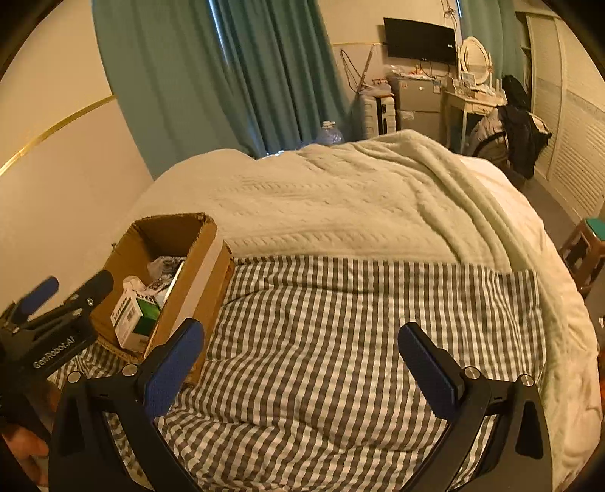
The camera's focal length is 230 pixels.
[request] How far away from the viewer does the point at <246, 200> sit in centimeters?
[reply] The point at <246, 200> sits 59.4 cm from the camera.
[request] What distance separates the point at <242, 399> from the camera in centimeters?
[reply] The point at <242, 399> lies at roughly 26.3 cm from the camera.
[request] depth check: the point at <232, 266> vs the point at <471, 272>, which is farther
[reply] Between the point at <232, 266> and the point at <471, 272>, the one lying at greater depth is the point at <232, 266>.
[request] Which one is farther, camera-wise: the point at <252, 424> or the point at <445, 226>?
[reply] Between the point at <252, 424> and the point at <445, 226>, the greater distance from the camera belongs to the point at <445, 226>.
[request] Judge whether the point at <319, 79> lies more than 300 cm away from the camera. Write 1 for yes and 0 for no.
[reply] 0
